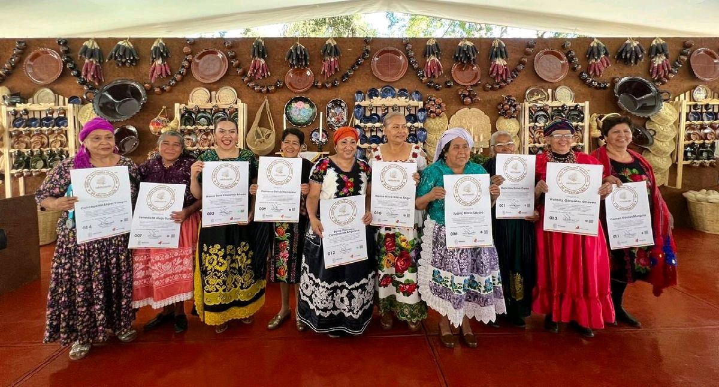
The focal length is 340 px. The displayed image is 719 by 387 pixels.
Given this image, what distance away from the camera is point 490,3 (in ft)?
16.8

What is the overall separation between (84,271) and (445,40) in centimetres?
531

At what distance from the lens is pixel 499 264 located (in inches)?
102

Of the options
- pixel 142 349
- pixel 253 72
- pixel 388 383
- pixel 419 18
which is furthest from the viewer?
pixel 419 18

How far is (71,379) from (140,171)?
1.35m

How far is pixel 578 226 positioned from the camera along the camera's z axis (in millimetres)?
2252

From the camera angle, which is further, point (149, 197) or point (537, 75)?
point (537, 75)

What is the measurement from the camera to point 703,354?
228 centimetres

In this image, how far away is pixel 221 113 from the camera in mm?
5105

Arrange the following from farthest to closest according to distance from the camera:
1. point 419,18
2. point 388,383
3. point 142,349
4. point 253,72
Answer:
point 419,18 > point 253,72 > point 142,349 > point 388,383

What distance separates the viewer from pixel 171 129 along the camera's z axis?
16.0 ft

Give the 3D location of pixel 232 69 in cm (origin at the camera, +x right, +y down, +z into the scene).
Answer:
(-197, -192, 530)

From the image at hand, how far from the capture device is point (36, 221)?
3795mm

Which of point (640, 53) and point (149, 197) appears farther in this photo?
point (640, 53)

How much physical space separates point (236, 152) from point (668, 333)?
136 inches

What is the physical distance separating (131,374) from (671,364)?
3.39 meters

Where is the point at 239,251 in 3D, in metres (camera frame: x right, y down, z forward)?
(-0.88, 0.42, 2.51)

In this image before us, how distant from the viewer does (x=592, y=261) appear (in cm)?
232

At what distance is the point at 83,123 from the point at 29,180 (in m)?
1.30

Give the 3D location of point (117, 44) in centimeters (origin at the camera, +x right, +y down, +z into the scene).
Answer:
(-362, -223, 513)

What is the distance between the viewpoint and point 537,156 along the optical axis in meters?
2.47

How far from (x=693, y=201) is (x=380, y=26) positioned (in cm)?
903

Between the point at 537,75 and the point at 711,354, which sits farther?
the point at 537,75
